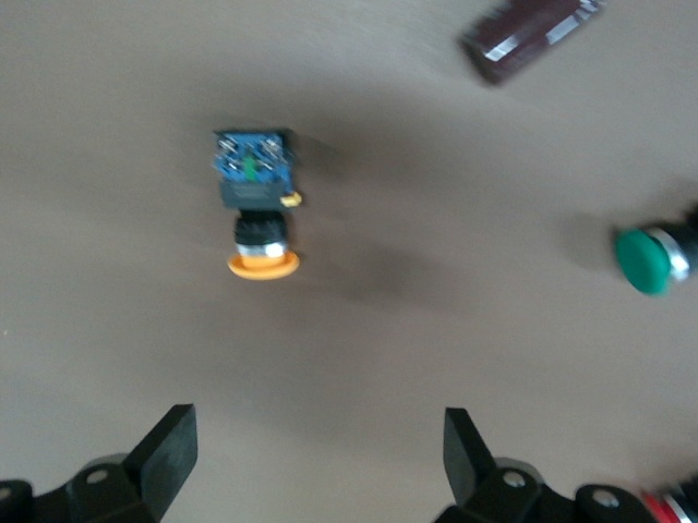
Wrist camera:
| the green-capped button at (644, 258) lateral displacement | right 16.8 centimeters |
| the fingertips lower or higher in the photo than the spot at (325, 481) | higher |
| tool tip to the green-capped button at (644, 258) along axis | 6.5 centimeters |
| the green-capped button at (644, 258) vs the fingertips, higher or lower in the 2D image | higher |
